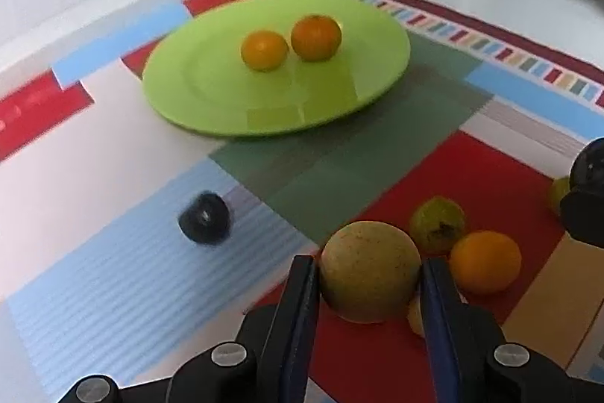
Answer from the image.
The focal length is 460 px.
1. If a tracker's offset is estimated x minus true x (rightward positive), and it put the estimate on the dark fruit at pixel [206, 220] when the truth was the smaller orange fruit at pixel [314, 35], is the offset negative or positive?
negative
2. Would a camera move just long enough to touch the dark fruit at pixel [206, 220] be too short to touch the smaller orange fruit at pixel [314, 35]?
yes
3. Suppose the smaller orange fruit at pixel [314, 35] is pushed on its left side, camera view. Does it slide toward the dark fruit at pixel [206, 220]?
no
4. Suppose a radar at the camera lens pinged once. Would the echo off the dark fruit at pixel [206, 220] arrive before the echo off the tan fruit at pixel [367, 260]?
no
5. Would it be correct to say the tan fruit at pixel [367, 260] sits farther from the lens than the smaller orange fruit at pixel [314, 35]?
no
